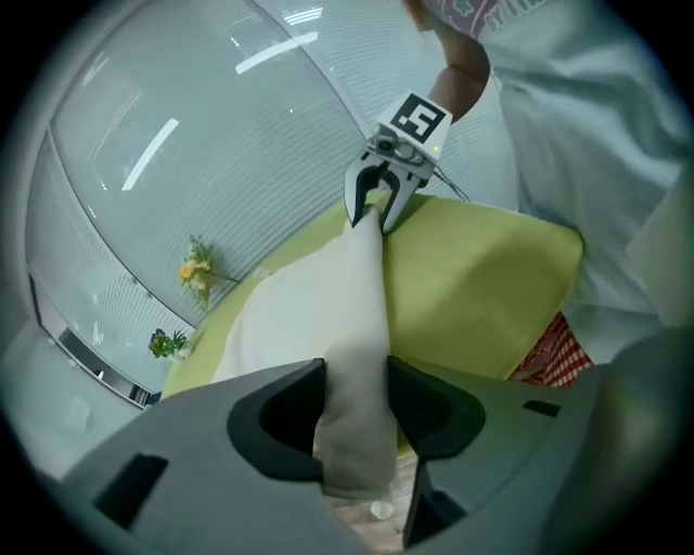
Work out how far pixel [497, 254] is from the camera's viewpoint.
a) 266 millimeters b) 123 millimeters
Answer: b)
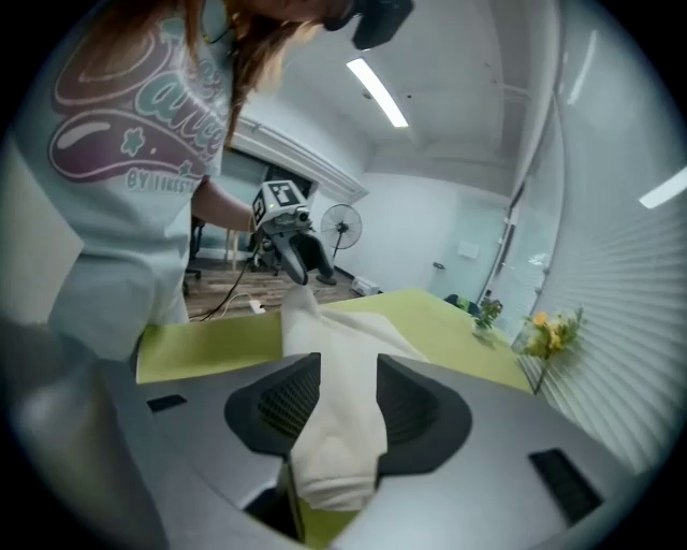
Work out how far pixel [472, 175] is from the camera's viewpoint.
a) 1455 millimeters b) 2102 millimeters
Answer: b)
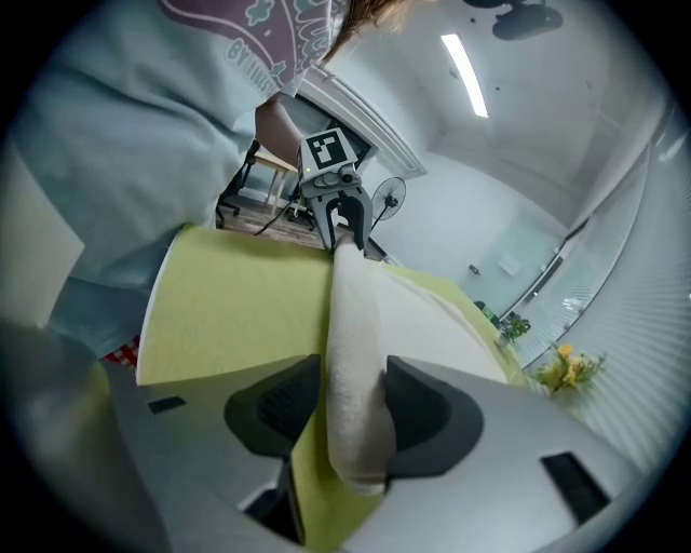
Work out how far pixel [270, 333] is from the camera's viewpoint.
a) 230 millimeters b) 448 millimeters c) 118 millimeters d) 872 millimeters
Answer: c)
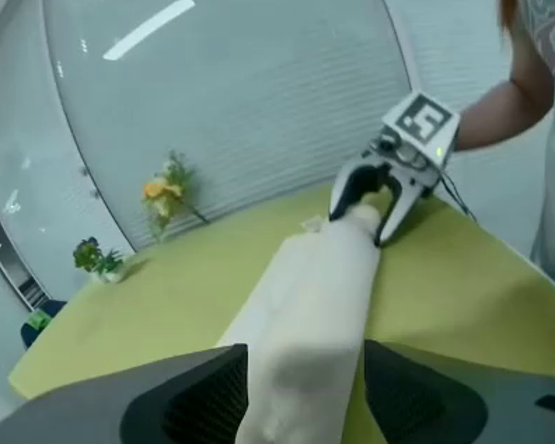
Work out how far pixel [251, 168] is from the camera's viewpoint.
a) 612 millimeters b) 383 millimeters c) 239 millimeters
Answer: a)
